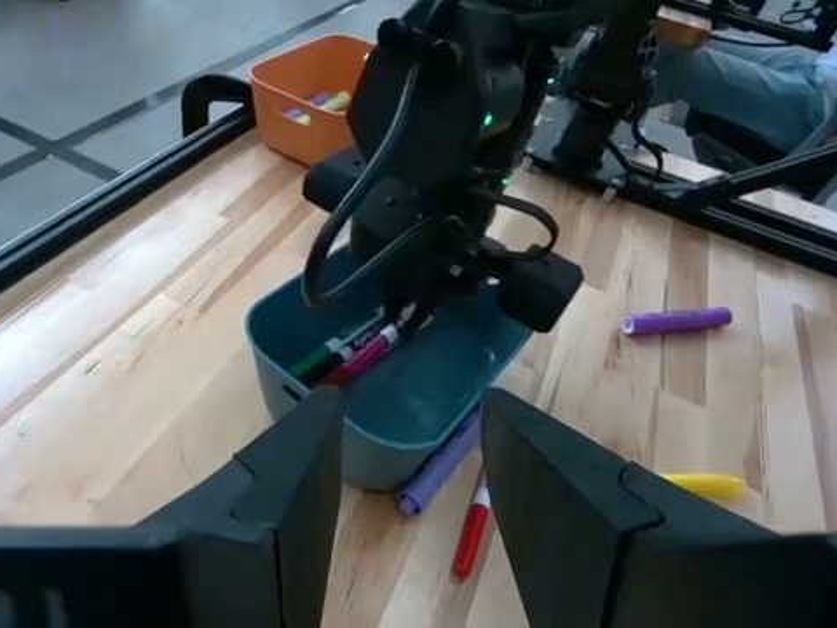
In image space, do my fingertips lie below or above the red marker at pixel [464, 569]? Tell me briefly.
In the image, the fingertips are above the red marker at pixel [464, 569].
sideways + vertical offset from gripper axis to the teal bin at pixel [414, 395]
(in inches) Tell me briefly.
Shift 0.9 in to the right and 5.7 in down.
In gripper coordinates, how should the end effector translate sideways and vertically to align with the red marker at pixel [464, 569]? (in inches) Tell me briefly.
Shift 1.8 in to the right and 7.9 in down.
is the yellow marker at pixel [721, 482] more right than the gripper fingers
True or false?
True
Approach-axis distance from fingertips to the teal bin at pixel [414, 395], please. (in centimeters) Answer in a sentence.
The fingertips would come level with the teal bin at pixel [414, 395] after a forward move of 28.6 cm.
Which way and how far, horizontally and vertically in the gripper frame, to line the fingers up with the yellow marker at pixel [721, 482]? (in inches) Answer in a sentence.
Move the gripper 9.7 in to the right and 7.7 in down.
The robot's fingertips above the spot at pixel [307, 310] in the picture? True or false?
False.
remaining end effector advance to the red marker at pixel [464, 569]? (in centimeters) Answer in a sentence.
Measured along the approach axis, the fingertips are short of the red marker at pixel [464, 569] by 16.8 cm.
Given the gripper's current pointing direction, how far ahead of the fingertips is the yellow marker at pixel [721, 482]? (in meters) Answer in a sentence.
The approach depth from the fingertips to the yellow marker at pixel [721, 482] is about 0.248 m.
